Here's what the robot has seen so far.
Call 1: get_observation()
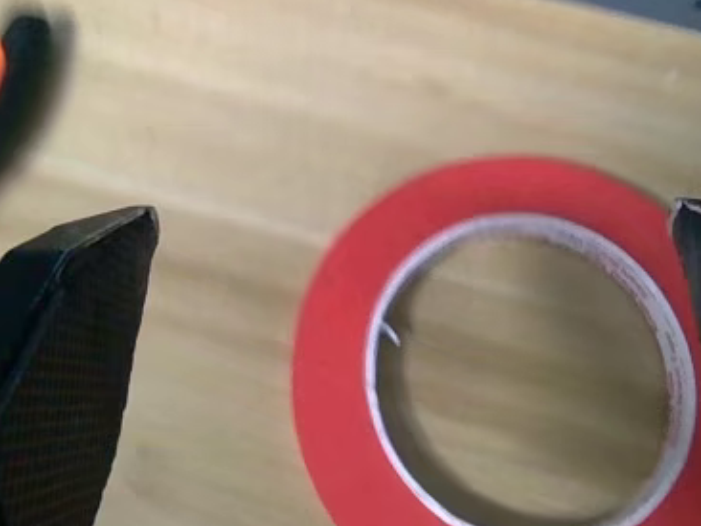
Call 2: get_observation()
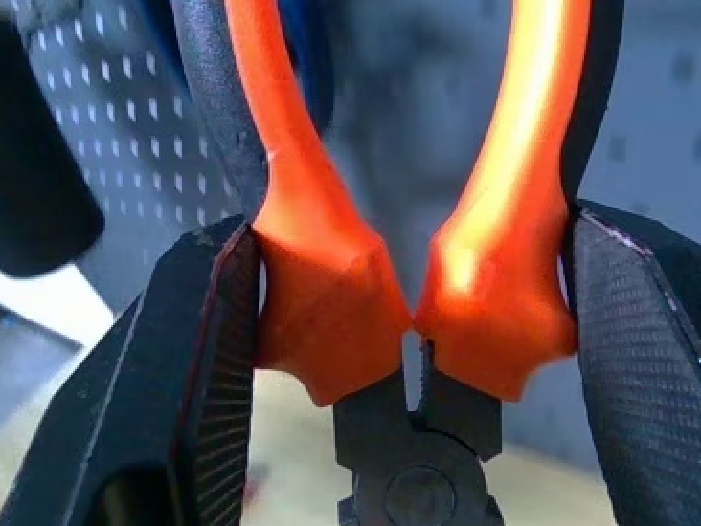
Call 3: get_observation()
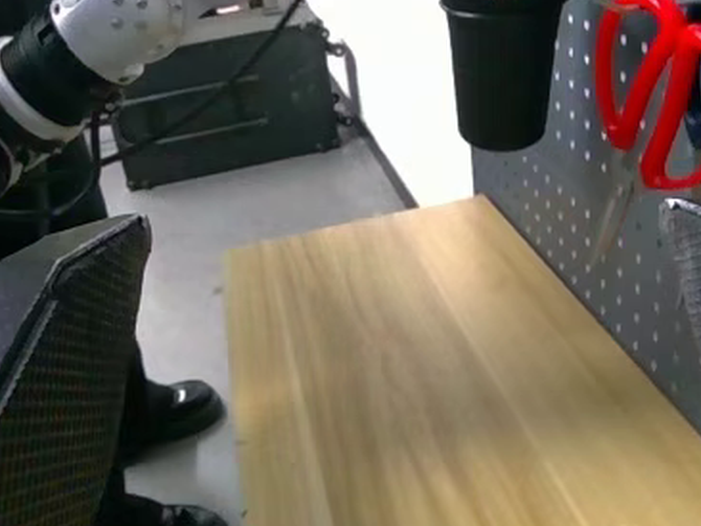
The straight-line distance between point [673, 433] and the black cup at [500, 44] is 26.4 centimetres.
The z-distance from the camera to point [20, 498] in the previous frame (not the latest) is 6.1 centimetres.
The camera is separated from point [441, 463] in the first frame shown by 17.9 centimetres.
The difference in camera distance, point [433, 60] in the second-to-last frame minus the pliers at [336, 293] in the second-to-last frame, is 16.8 centimetres.
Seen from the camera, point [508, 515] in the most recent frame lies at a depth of 44.7 centimetres.
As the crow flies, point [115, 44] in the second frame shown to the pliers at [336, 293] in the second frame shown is 33.4 centimetres.
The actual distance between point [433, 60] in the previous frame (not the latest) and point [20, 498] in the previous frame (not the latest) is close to 22.5 centimetres.
